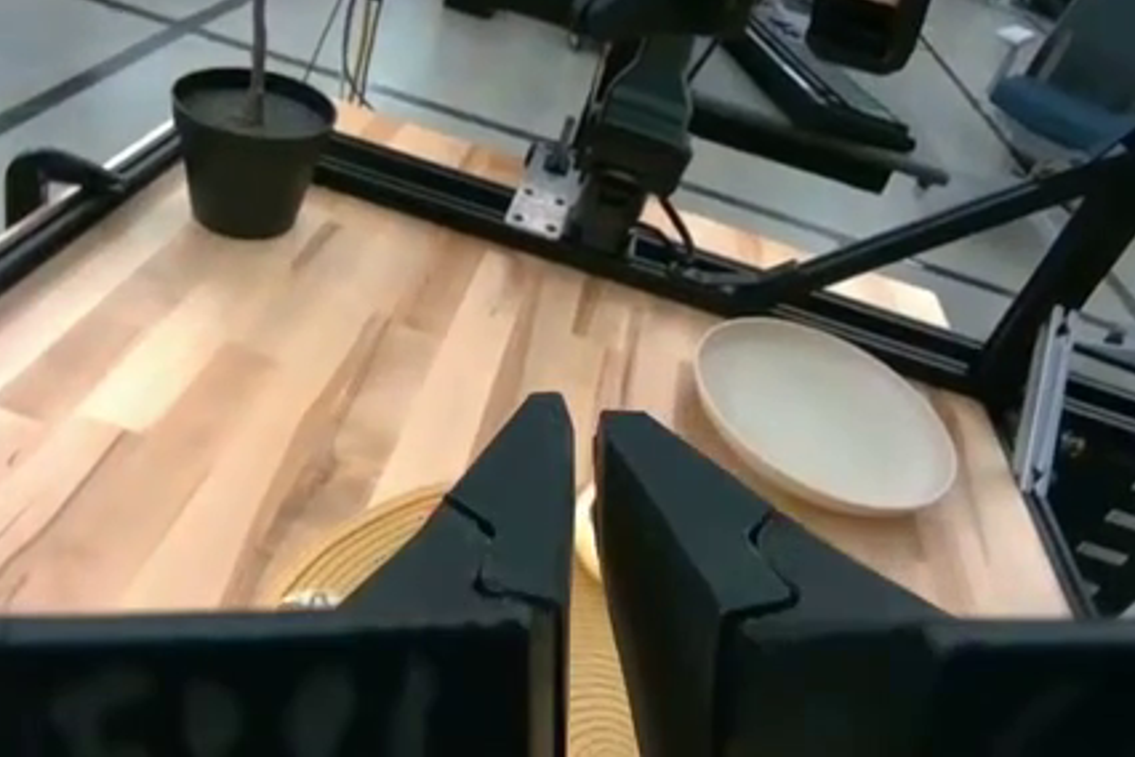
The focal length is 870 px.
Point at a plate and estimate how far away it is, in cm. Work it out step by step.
Position in the image: (829, 425)
Endpoints: (696, 365), (955, 477)
Span in pixels = √((955 - 696)² + (477 - 365)²) = 282 px
Actual span ≈ 19.8 cm
Depth = focal length · actual span / span in pixels = 870 · 19.8 / 282 = 61.1 cm
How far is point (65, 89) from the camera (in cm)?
256.1
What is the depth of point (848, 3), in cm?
32.3
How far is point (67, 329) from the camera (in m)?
0.538
